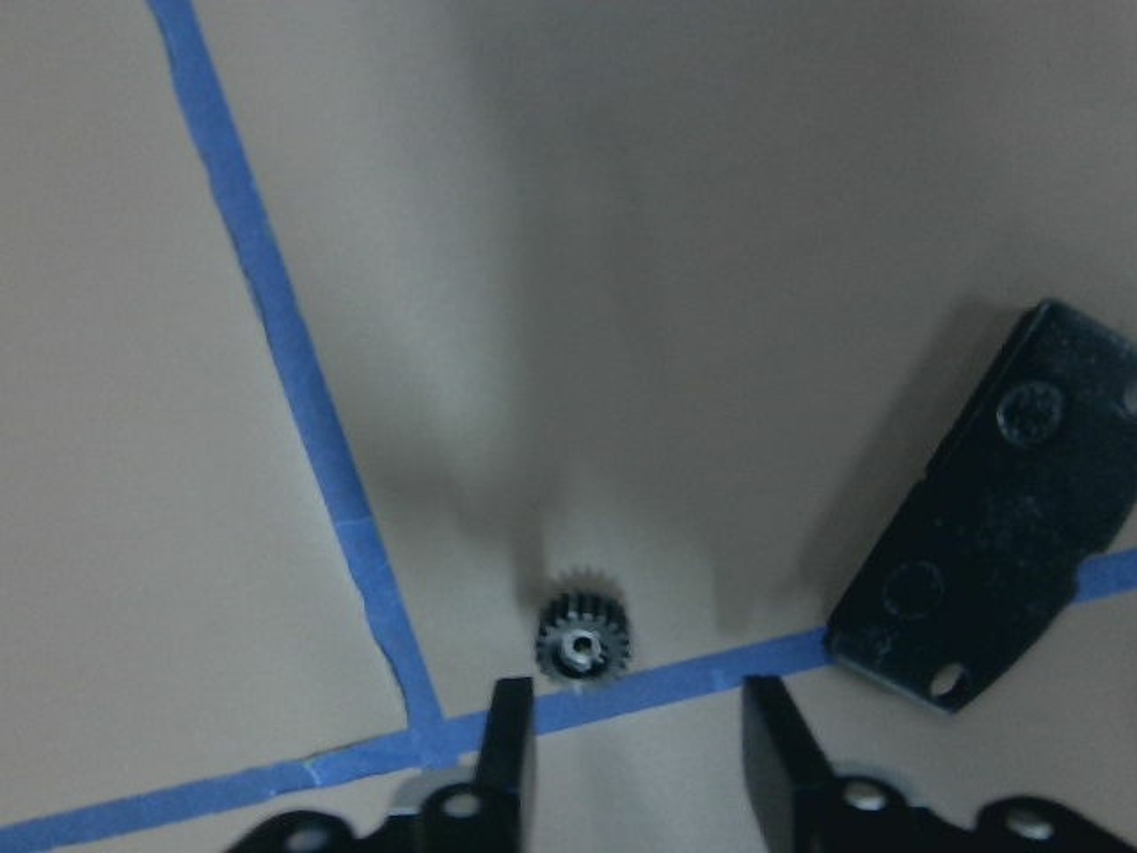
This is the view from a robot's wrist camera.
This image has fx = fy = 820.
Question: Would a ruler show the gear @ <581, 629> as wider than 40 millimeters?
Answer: No.

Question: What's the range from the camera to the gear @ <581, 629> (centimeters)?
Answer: 18.5 centimeters.

